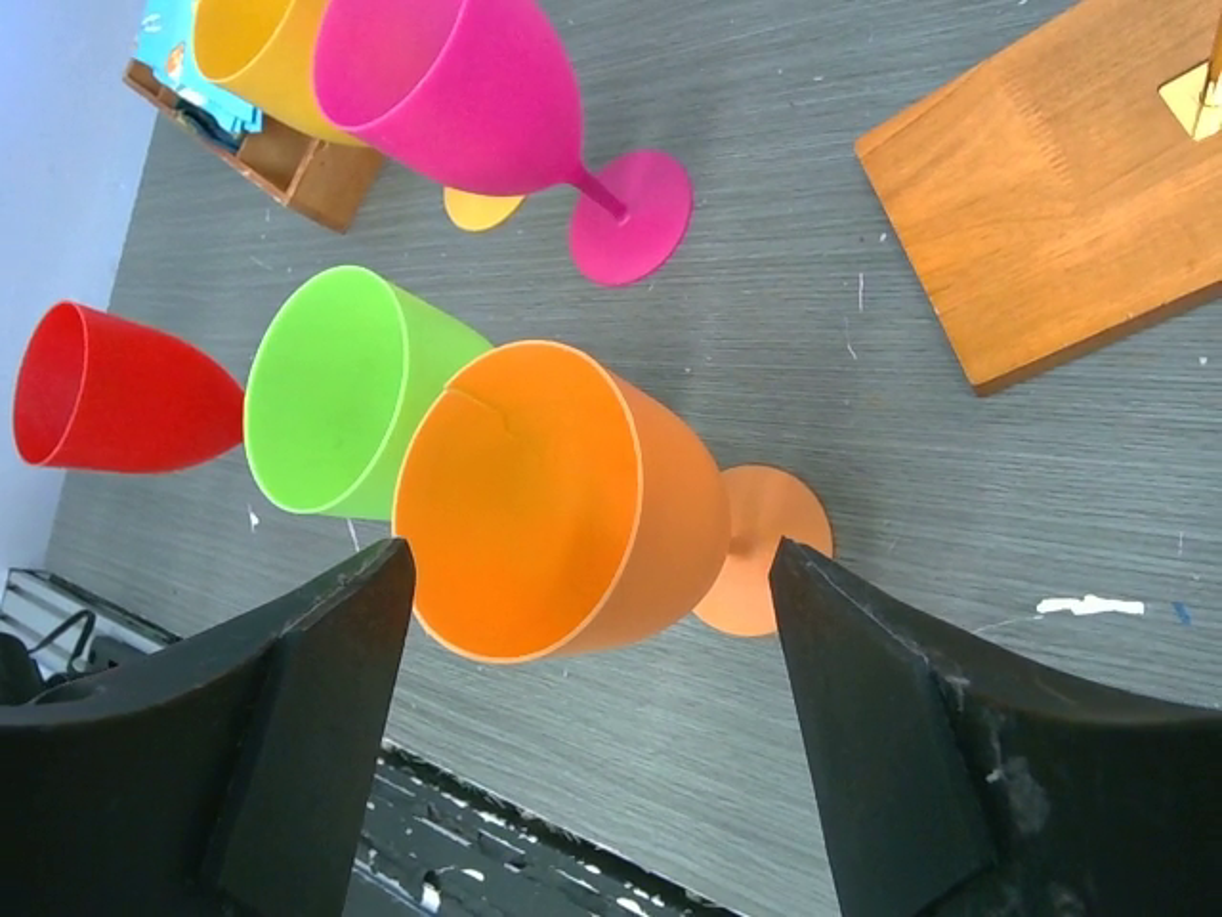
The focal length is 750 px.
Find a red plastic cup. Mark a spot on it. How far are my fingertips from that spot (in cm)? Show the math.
Where the fingertips would meet: at (589, 557), depth ≈ 14.9 cm
Red plastic cup: at (117, 396), depth ≈ 35.3 cm
Ahead = object depth - fingertip depth = 35.3 - 14.9 = 20.4 cm
Right of the fingertips ≈ -22.8 cm
Down from the fingertips ≈ -5.1 cm
Total distance = √(ahead² + right² + down²) = √(20.4² + (-22.8)² + (-5.1)²) = 31.0 cm
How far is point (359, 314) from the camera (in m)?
0.27
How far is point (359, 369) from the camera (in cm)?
29.1
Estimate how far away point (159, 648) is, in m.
0.56
